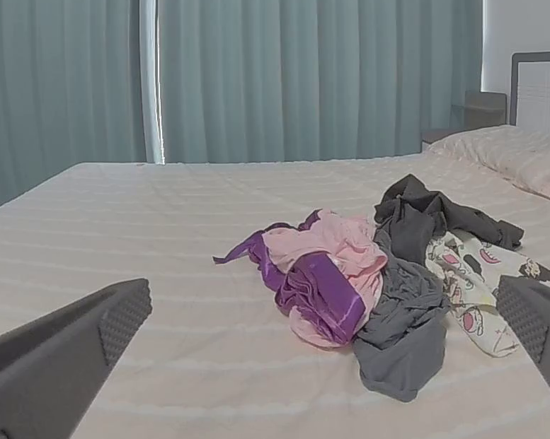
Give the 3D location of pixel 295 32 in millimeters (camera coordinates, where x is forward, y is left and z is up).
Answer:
(1601, -86, 890)

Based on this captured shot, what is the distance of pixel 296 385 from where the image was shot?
1.511 feet

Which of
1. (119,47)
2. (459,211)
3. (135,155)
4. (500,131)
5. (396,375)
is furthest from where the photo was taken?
(135,155)

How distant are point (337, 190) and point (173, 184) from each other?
541 millimetres

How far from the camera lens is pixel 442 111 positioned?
182.0 cm

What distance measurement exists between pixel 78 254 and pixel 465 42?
1.960 metres

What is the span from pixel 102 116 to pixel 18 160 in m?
0.602

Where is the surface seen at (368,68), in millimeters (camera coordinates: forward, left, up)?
(1692, -469, 748)

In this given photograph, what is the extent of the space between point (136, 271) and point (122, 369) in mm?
263

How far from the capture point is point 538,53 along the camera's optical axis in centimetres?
119.3

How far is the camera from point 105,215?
3.186 ft

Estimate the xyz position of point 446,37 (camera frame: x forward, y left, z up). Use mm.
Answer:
(1638, -913, 927)

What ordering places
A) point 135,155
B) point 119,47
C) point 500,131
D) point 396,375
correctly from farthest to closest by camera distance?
point 135,155
point 119,47
point 500,131
point 396,375

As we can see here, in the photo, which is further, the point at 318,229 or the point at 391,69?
the point at 391,69

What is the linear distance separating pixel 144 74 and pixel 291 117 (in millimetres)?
745

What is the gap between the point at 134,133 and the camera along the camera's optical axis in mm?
1733

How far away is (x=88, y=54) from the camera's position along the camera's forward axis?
1586mm

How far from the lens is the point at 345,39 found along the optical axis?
1622mm

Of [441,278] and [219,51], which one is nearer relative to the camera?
[441,278]

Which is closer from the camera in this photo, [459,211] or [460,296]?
[460,296]

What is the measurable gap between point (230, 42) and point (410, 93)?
978 millimetres

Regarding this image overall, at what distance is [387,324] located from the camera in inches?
18.82

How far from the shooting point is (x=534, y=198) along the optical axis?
3.006 feet
